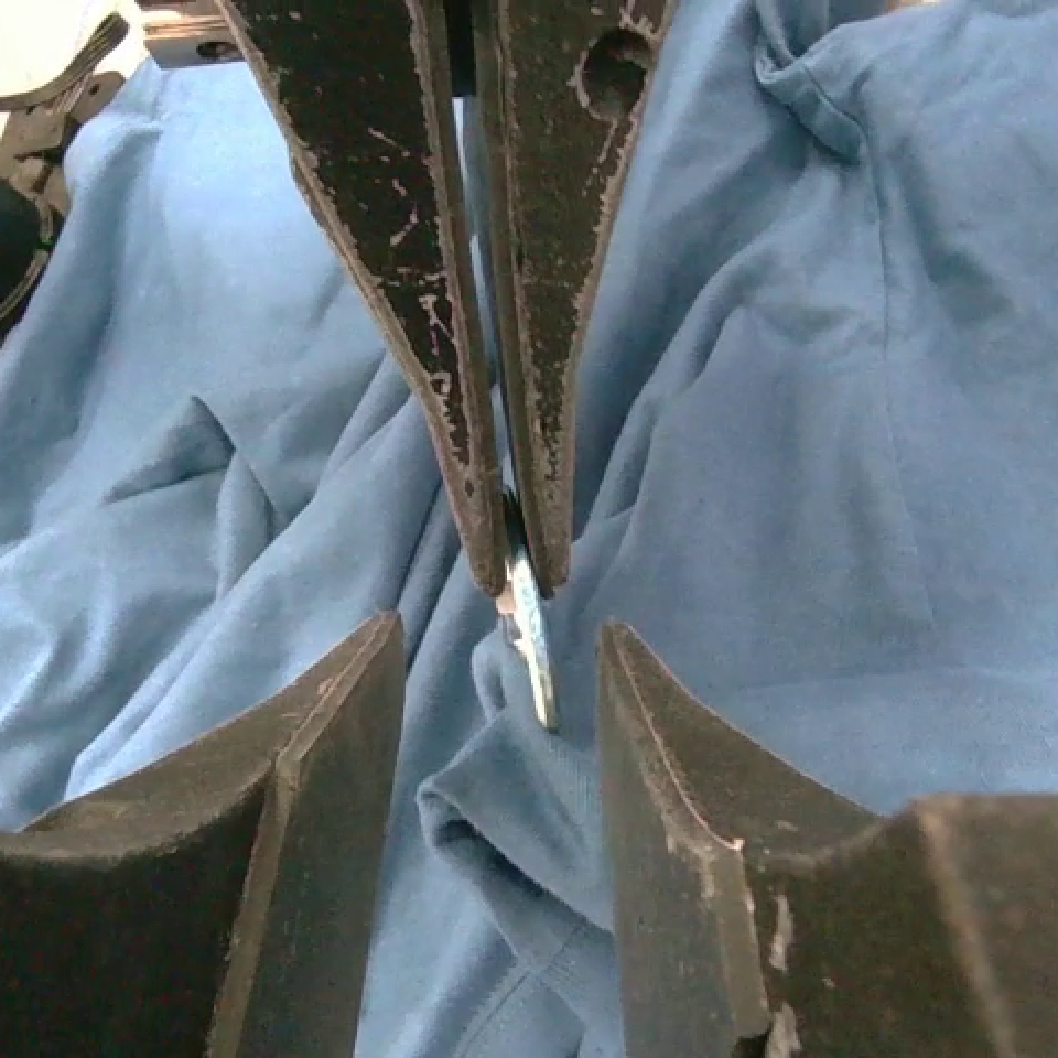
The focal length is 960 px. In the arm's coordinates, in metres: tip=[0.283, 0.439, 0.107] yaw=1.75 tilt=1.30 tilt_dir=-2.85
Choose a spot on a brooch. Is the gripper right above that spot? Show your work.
Brooch: at (532, 635)
Spot straight below the gripper: (510, 654)
Offset right in the picture ≈ 0.005 m
Offset up in the picture ≈ 0.001 m
Picture right, in the arm's axes = (cos(yaw), sin(yaw)) = (cos(1.75), sin(1.75)) = (-0.178, 0.984)
Picture up, in the arm's axes = (-sin(yaw), cos(yaw)) = (-0.984, -0.178)
Move = offset right * picture right + offset up * picture up = 0.005 * (-0.178, 0.984) + 0.001 * (-0.984, -0.178) = (-0.002, 0.005) m
Target = tip + move = (0.283, 0.439) + (-0.002, 0.005) = (0.281, 0.444) m
Distance to move = sqrt((-0.002)^2 + 0.005^2) = 0.005 m
Lined up (within 0.02 m)? 0.005 < 0.02, so yes
